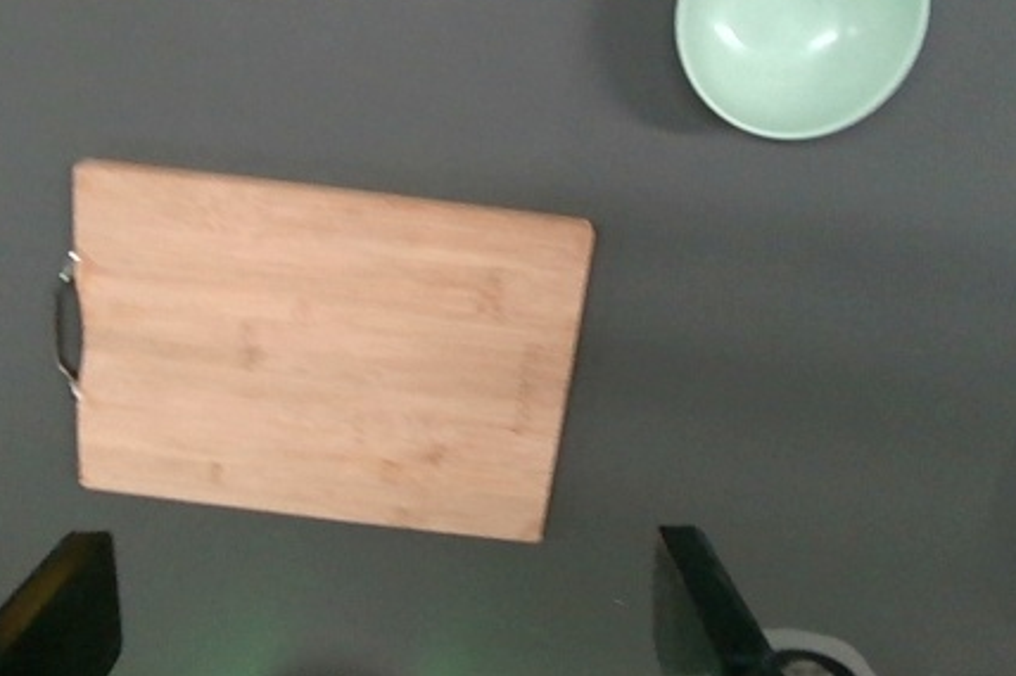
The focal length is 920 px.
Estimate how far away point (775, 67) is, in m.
0.545
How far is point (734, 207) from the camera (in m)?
0.585
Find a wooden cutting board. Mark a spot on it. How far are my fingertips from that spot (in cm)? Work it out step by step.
Where the fingertips would meet: at (388, 587), depth ≈ 16.4 cm
Wooden cutting board: at (309, 349), depth ≈ 61.2 cm
Forward = object depth - fingertip depth = 61.2 - 16.4 = 44.8 cm
Right of the fingertips ≈ -8.0 cm
Down from the fingertips ≈ 1.1 cm
Distance = √(forward² + right² + down²) = √(44.8² + (-8.0)² + 1.1²) = 45.5 cm
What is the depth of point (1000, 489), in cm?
64.0
